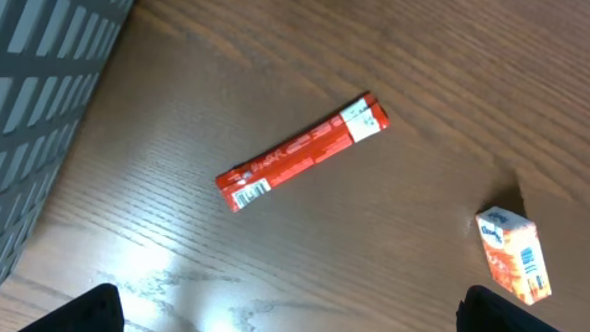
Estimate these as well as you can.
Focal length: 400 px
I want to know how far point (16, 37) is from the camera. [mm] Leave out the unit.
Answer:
142
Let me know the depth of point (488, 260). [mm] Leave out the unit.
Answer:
399
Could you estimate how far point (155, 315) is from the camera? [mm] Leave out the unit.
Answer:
372
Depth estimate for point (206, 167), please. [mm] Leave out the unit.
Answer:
352
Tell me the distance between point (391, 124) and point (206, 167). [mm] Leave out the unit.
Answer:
169
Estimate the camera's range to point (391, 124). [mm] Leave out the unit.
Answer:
366
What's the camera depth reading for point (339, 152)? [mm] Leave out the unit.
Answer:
365
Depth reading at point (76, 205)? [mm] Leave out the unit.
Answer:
344
